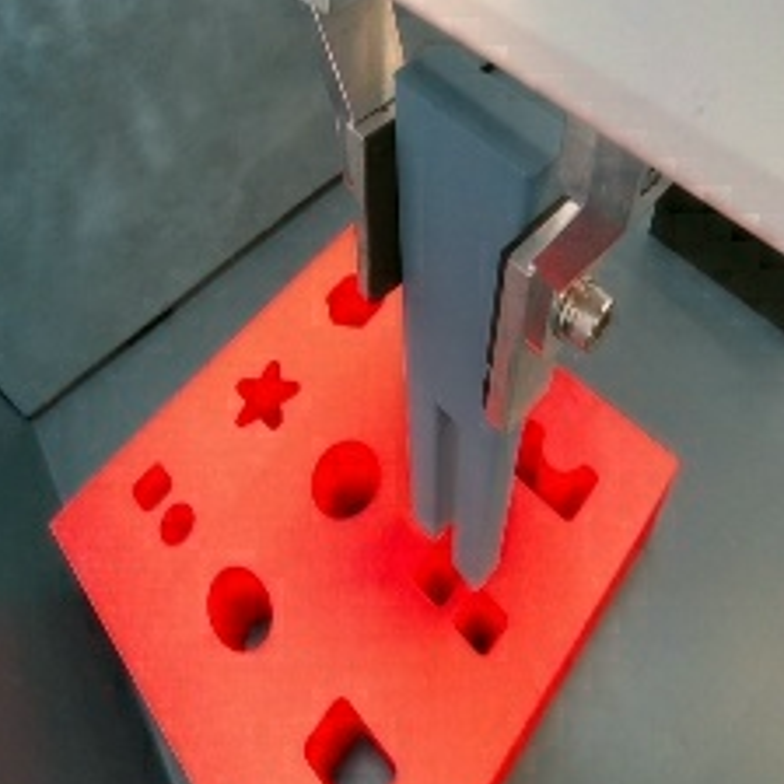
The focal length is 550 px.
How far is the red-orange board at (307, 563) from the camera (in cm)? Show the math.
Physical size ≈ 23.7 cm
Edge pixels: (127, 448), (536, 710)
Apparent size = √((536 - 127)² + (710 - 448)²) = 486 px
Depth = focal length × physical size / apparent size = 550 × 23.7 / 486 = 26.8 cm
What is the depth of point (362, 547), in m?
0.264
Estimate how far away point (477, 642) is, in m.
0.270
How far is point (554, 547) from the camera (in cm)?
25.5
